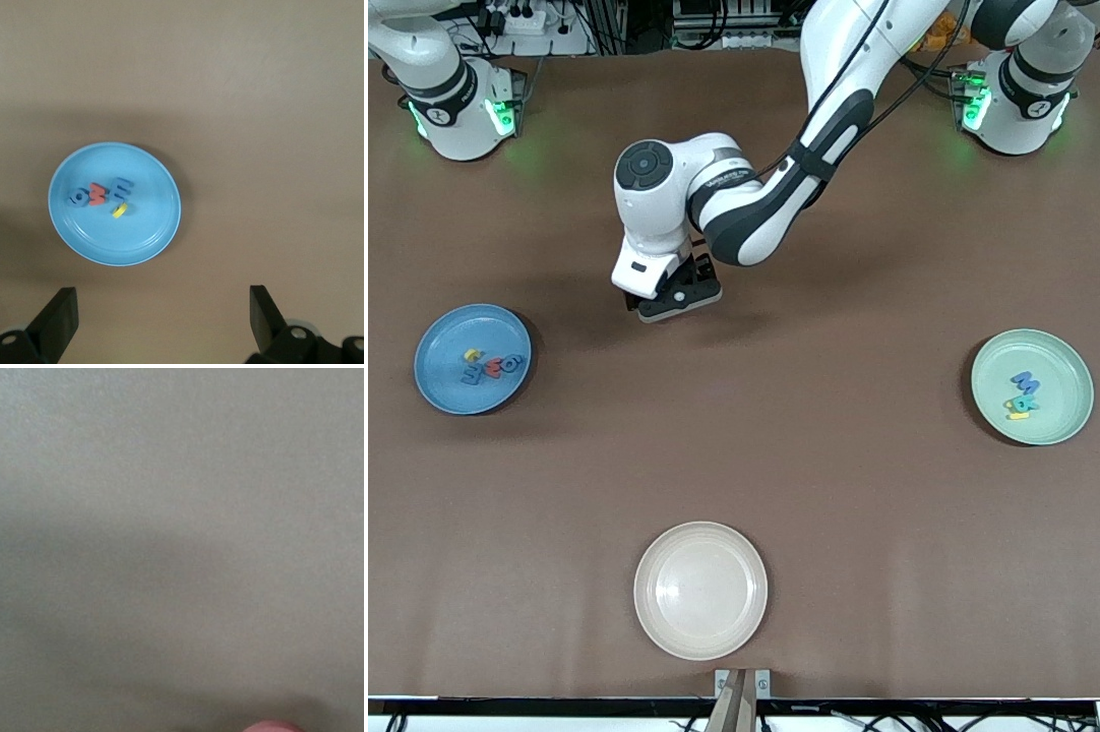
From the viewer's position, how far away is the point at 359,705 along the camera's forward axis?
0.182m

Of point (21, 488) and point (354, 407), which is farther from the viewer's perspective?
point (21, 488)

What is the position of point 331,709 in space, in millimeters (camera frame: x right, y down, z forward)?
(58, 62, 184)

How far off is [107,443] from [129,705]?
0.327 feet

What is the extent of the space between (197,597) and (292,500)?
0.051m

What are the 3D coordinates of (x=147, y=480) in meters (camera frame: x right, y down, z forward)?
(-0.012, -0.025, 0.191)

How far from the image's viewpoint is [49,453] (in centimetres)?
19.6

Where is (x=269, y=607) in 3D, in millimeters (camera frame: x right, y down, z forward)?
(33, 22, 186)

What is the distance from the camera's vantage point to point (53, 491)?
0.645ft

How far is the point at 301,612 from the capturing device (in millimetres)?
184

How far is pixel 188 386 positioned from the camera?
0.187m

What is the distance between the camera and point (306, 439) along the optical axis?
181mm

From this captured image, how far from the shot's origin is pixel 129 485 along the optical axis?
0.192 m

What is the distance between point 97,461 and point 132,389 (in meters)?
0.029

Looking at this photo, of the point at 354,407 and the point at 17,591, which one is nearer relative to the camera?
the point at 354,407

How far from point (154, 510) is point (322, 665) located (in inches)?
3.41

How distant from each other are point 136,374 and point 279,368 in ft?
0.170

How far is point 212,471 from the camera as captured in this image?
7.36 inches

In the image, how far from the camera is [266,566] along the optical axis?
0.609 feet

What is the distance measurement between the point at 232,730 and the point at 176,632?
0.145 ft
